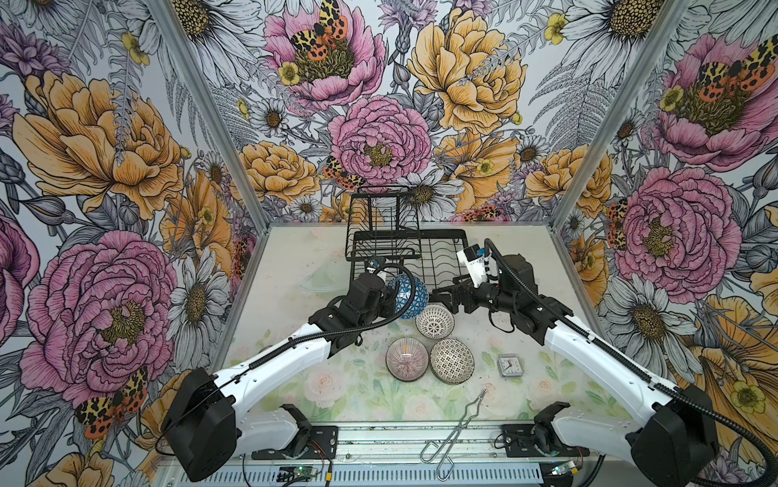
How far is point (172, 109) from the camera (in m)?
0.772
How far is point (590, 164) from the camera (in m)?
1.038
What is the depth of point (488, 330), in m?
0.949
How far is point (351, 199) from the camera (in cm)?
98.1
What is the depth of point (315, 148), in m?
1.019
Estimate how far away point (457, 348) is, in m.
0.851
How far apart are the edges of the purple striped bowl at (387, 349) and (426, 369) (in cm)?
11.6
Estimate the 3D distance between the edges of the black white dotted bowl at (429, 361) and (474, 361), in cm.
12.0
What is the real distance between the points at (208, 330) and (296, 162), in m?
0.603
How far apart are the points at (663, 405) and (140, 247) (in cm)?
98.4
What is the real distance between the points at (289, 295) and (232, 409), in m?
0.650
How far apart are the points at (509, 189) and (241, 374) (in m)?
1.045
